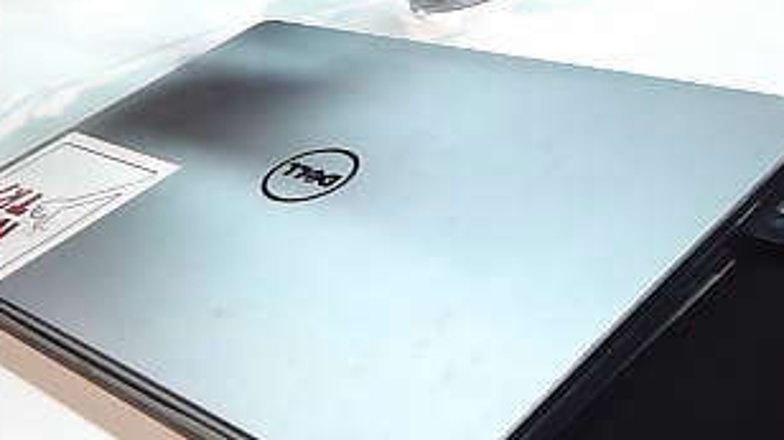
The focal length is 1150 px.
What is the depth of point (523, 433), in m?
0.307
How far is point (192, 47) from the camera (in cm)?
67.3
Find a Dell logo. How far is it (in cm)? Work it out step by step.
Location: (309, 174)
Endpoints: (262, 190), (357, 159)
Size in the image = sqrt((357 - 262)**2 + (190 - 159)**2) = 100 px
Real size ~ 3.9 cm
Depth = focal length * real size / size in the image = 1150 * 3.9 / 100 = 44.9 cm
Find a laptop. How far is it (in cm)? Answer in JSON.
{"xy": [360, 258], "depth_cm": 39.3}
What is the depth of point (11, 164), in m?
0.533
